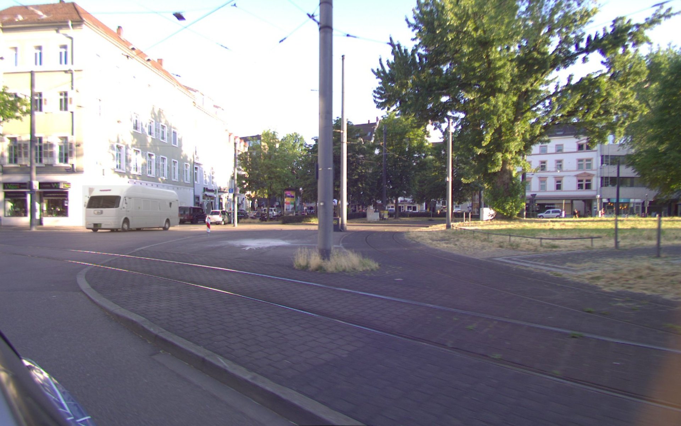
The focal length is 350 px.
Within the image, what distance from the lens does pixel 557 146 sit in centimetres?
6958

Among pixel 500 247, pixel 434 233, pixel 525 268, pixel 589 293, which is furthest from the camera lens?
pixel 434 233

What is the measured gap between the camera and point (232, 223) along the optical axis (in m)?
32.2

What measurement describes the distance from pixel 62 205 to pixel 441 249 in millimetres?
40601

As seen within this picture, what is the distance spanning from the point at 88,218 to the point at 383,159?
30624 mm

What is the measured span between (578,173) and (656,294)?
74378 millimetres

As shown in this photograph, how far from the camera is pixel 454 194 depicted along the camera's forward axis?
4779cm

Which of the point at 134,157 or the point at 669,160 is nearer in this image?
the point at 669,160

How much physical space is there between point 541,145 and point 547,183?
50234 millimetres

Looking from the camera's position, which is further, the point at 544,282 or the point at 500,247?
the point at 500,247

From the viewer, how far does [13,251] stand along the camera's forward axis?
13239mm

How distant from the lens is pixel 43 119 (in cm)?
3067

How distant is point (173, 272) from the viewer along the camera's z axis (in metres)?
9.22

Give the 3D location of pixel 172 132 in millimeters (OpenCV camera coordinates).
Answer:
(-20861, -9854, 45389)

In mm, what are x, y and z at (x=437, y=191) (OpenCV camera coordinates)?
(13780, -2707, 47737)

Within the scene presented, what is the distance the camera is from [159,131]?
4198 centimetres

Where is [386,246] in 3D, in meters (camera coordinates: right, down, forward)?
(2.30, 1.53, 16.01)

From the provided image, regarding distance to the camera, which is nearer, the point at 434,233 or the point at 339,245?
the point at 339,245

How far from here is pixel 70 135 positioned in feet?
100

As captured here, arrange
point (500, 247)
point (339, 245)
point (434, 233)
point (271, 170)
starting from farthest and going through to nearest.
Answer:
point (271, 170) → point (434, 233) → point (339, 245) → point (500, 247)

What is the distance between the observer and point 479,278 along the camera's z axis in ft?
28.1

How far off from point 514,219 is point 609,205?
60.8 metres

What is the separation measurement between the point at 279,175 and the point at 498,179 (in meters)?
27.3
